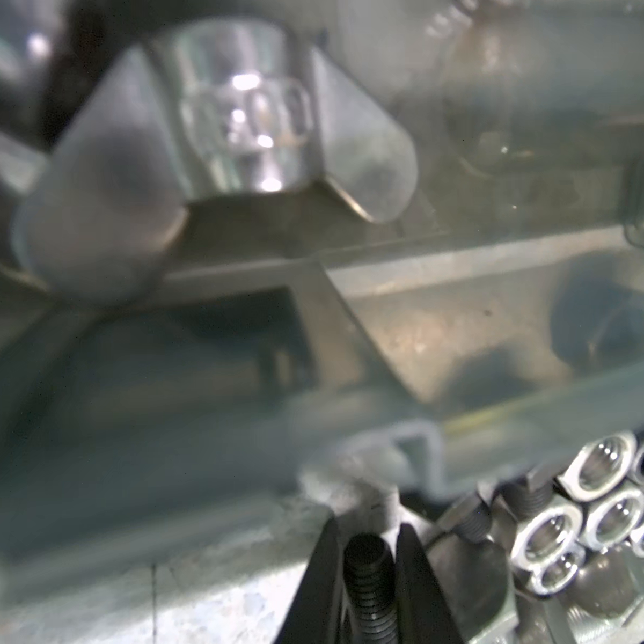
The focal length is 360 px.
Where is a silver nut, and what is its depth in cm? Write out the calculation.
Position in the image: (601, 463)
Edge pixels: (569, 496), (632, 434)
Span in pixels = sqrt((632 - 569)**2 + (496 - 434)**2) = 88 px
Actual span ~ 2.4 cm
Depth = focal length * actual span / span in pixels = 360 * 2.4 / 88 = 9.8 cm
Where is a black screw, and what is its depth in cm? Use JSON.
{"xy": [368, 573], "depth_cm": 8.3}
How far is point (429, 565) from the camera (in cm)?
7.6
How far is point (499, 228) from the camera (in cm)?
7.6
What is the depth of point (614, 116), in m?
0.074
